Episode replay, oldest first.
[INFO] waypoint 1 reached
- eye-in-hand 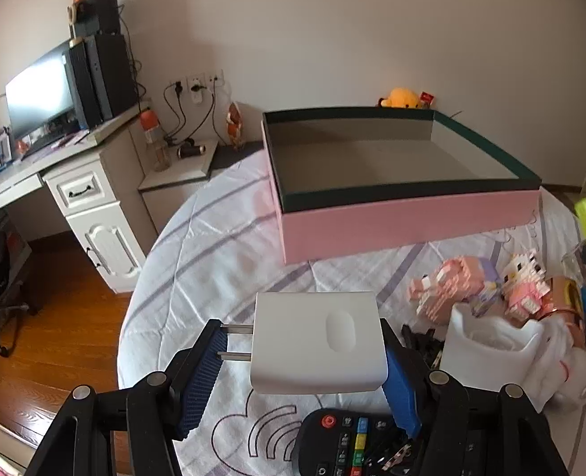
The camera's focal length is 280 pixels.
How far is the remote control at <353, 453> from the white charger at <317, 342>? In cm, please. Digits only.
6.3

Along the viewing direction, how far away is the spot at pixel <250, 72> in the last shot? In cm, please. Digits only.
106.1

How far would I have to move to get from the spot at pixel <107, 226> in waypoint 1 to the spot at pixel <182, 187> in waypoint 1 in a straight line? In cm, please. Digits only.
33.0

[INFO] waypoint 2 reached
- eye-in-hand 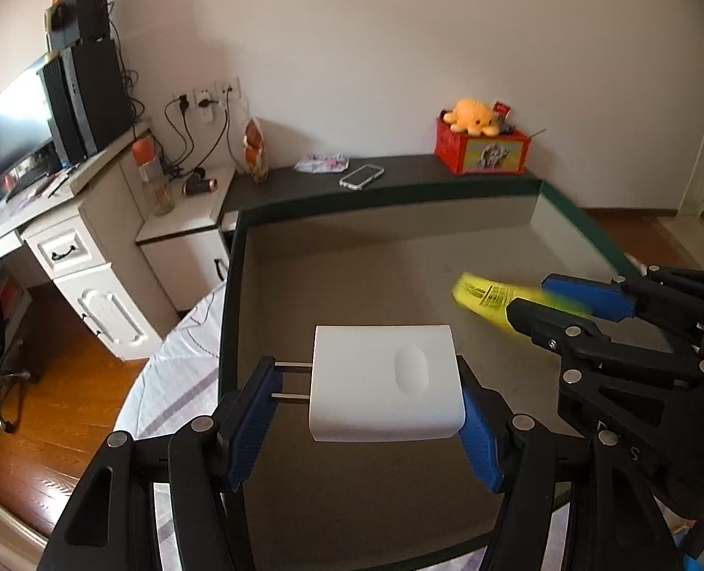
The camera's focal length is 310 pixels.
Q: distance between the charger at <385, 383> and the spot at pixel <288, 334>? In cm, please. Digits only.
11.7

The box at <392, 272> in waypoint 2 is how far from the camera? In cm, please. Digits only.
23.7

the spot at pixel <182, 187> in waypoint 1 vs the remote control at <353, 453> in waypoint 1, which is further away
spot at pixel <182, 187> in waypoint 1

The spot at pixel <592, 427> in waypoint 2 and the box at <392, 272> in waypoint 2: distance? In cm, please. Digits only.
18.4

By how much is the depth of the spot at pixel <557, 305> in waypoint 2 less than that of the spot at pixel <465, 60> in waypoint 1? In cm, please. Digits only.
90.5

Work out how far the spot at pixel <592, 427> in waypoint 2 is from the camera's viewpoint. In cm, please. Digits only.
6.7

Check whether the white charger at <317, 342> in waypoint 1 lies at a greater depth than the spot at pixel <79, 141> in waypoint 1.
nope

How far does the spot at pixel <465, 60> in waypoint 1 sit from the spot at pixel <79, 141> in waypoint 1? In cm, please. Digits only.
179.8

